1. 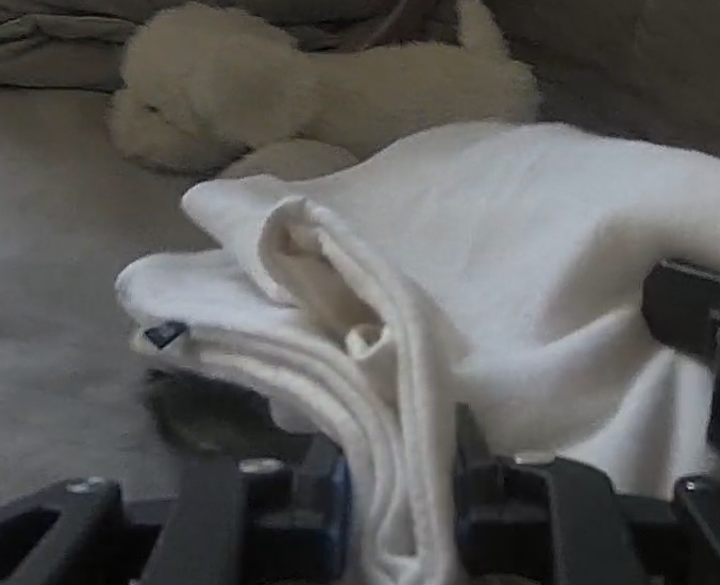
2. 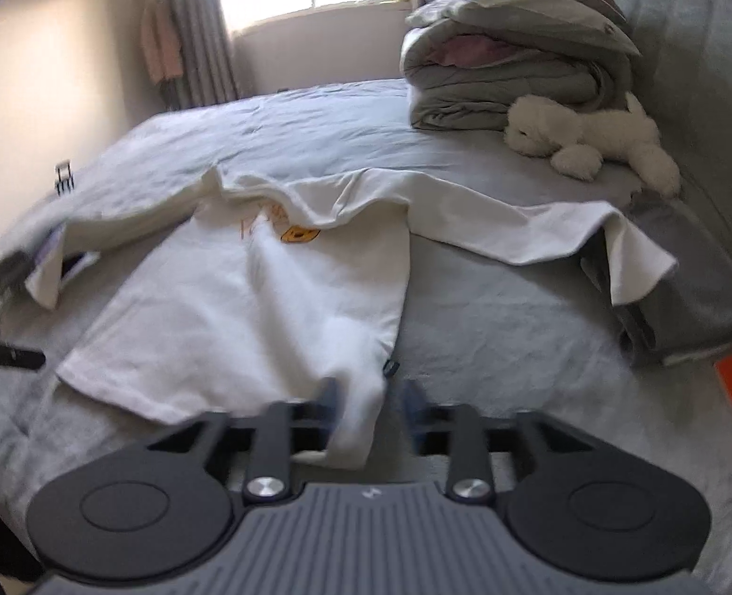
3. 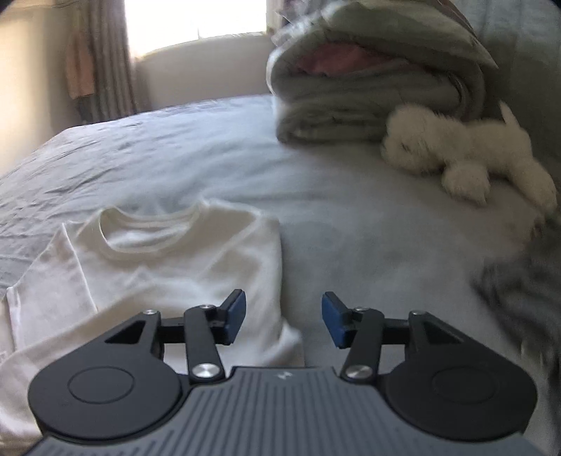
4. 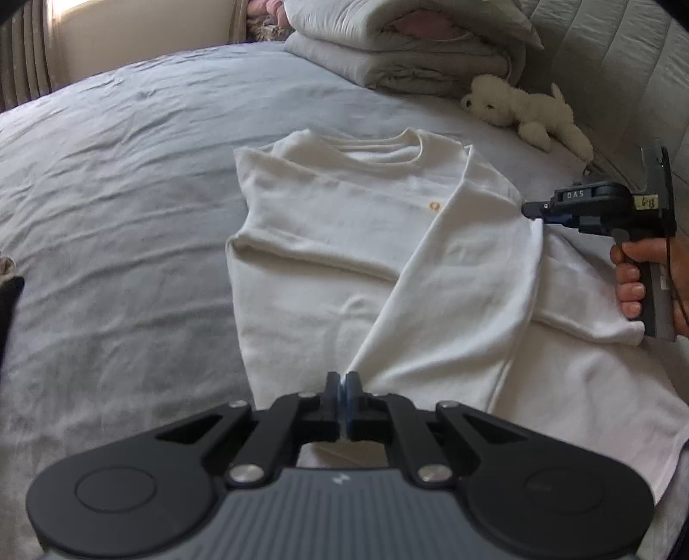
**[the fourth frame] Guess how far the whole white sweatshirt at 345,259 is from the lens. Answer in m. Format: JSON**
{"estimate_m": 0.214}

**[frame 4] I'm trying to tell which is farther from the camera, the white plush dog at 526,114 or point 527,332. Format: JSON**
{"estimate": "white plush dog at 526,114"}

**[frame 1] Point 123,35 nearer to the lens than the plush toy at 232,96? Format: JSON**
{"estimate": false}

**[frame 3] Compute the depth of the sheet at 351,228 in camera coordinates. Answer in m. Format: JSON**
{"estimate_m": 0.259}

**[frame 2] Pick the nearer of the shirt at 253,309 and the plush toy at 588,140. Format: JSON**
{"estimate": "shirt"}

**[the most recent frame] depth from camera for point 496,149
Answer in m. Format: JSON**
{"estimate_m": 0.435}

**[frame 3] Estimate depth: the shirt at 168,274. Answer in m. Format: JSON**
{"estimate_m": 0.215}

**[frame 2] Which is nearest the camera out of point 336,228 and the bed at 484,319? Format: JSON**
{"estimate": "bed at 484,319"}

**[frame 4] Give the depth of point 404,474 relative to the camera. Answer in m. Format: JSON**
{"estimate_m": 0.064}

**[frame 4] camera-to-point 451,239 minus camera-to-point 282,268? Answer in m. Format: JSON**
{"estimate_m": 0.037}

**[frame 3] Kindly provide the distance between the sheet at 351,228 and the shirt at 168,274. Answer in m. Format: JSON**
{"estimate_m": 0.181}

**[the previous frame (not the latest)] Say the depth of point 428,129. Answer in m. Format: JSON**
{"estimate_m": 0.309}

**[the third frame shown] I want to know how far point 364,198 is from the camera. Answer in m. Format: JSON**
{"estimate_m": 0.303}

